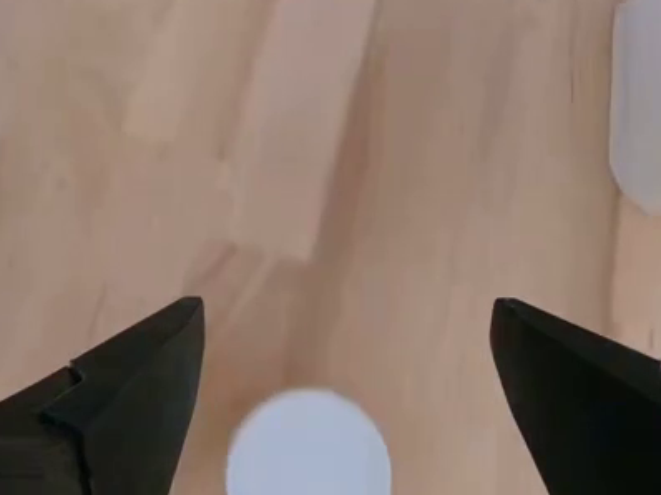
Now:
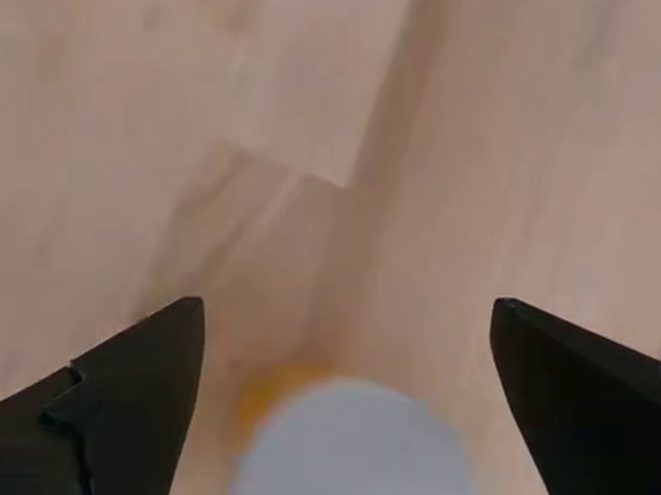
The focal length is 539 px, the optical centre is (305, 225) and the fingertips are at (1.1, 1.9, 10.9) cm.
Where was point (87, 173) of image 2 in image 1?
[119, 268]
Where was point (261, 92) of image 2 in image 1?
[241, 198]
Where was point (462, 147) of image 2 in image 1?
[395, 224]
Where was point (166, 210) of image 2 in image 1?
[177, 289]
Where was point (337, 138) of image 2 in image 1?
[300, 226]
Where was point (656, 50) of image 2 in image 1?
[535, 136]
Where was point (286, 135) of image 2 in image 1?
[262, 228]
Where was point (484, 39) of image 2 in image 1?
[404, 140]
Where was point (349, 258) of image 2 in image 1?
[315, 315]
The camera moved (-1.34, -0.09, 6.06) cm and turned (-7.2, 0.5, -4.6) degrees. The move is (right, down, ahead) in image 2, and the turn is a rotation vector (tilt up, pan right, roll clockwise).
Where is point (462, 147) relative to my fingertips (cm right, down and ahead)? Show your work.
In image 1: (395, 224)
Lens distortion: small
Without the rotation = (395, 224) rotated by (7.2, -0.5, 4.6) degrees = (393, 163)
Parallax in x = 393 − 462 = -69 px
Pixels from centre = 393 − 305 = 88 px
Depth = (focal length × move right − pixels from centre × move ahead) / parallax = (539 × (-1.34) − 88 × 6.06) / (-69) = (-722.26 − 533.28) / (-69) = -1255.54 / (-69) = 18.2 cm
Right of the camera = (x − centre x) × depth / focal length = (462 − 305) × 18.2 / 539 = 5.3 cm
Down from the camera = (y − centre y) × depth / focal length = (147 − 225) × 18.2 / 539 = -2.6 cm
From the fingertips = (right, down, depth) − fingertips = (5.3, -2.6, 18.2) − (1.1, 1.9, 10.9) = (4.2, -4.5, 7.3) cm
If I closed now, would that point be between the fingertips? no
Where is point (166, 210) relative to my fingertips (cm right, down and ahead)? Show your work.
In image 1: (177, 289)
Lens distortion: small
Without the rotation = (177, 289) rotated by (7.2, -0.5, 4.6) degrees = (171, 211)
Parallax in x = 171 − 166 = 5 px, too small to triangulate
Depth by eye ≈ 15.3 cm
Right of the camera = (x − centre x) × depth / focal length = (166 − 305) × 15.3 / 539 = -3.9 cm
Down from the camera = (y − centre y) × depth / focal length = (210 − 225) × 15.3 / 539 = -0.4 cm
From the fingertips = (right, down, depth) − fingertips = (-3.9, -0.4, 15.3) − (1.1, 1.9, 10.9) = (-5.0, -2.3, 4.4) cm
If I closed now, would that point be between the fingertips? no
